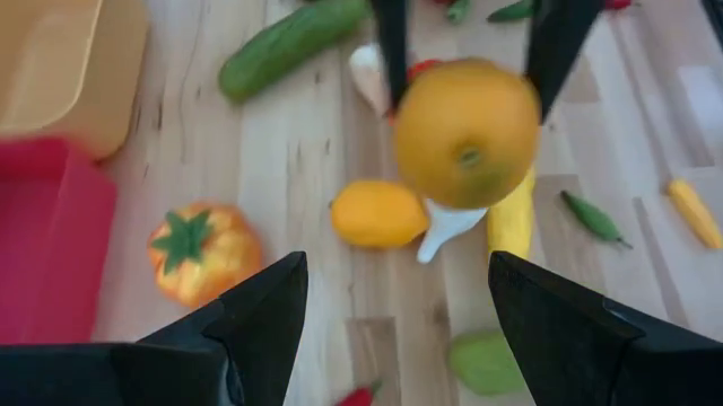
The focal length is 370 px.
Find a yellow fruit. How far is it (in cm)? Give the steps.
Location: (380, 219)
Endpoints: (331, 214), (425, 214)
Apparent size = 425 − 331 = 94 px
Actual size ≈ 7.1 cm
Depth = focal length × actual size / apparent size = 370 × 7.1 / 94 = 27.9 cm
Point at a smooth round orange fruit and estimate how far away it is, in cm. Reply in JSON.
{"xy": [468, 114], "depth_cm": 11.4}
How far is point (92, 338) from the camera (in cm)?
28.6
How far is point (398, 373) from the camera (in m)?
0.279
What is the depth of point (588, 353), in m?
0.066
